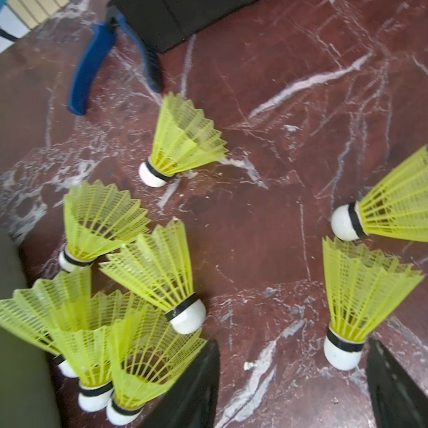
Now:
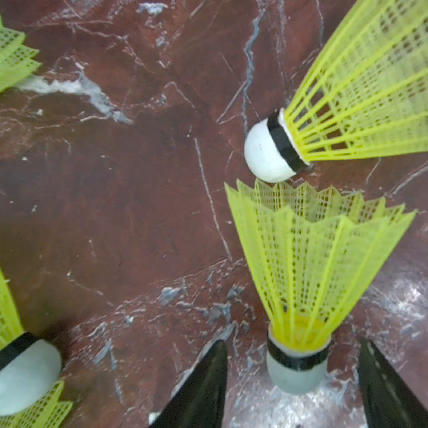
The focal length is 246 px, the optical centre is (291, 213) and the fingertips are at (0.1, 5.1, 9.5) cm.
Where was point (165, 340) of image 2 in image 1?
[262, 319]
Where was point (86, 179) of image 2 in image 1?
[237, 215]
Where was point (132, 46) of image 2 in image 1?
[275, 147]
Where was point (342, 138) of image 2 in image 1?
[389, 226]
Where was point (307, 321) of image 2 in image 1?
[355, 321]
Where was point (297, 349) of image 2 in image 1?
[345, 338]
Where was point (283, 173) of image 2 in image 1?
[351, 237]
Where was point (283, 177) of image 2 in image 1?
[351, 238]
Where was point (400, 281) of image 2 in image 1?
[417, 321]
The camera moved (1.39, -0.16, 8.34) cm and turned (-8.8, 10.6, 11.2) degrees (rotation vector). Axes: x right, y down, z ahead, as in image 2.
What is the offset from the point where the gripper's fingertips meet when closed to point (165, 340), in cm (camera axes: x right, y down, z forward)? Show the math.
Match in image 1: (262, 319)
Lens distortion: small
Without the rotation = (262, 319) rotated by (8.8, -10.6, -11.2) degrees = (235, 287)
Disparity in x = 235 - 165 = 70 px
Pixels from centre = 235 - 291 = -56 px
Depth = (focal length * move right - pixels from centre * move ahead) / disparity = (246 * 1.39 - (-56) * 8.34) / 70 = (341.94 - (-467.04)) / 70 = 808.98 / 70 = 11.6 cm
Right of the camera: about -6.0 cm
Down from the camera: about 5.6 cm
From the fingertips = (right, down, depth) - fingertips = (-6.0, 5.6, 11.6) - (0.1, 5.1, 9.5) = (-6.1, 0.5, 2.1) cm
Between the fingers? no
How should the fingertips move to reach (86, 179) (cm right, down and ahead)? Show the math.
Match in image 1: (237, 215)
Lens distortion: small
Without the rotation = (237, 215) rotated by (8.8, -10.6, -11.2) degrees = (184, 192)
Disparity in x = 184 - 86 = 98 px
Pixels from centre = 184 - 291 = -107 px
Depth = (focal length * move right - pixels from centre * move ahead) / disparity = (246 * 1.39 - (-107) * 8.34) / 98 = (341.94 - (-892.38)) / 98 = 1234.32 / 98 = 12.6 cm
Right of the camera = (x - centre x) * depth / focal length = (86 - 291) * 12.6 / 246 = -10.5 cm
Down from the camera = (y - centre y) * depth / focal length = (179 - 213) * 12.6 / 246 = -1.7 cm
From the fingertips = (right, down, depth) - fingertips = (-10.5, -1.7, 12.6) - (0.1, 5.1, 9.5) = (-10.6, -6.8, 3.1) cm
Between the fingers? no
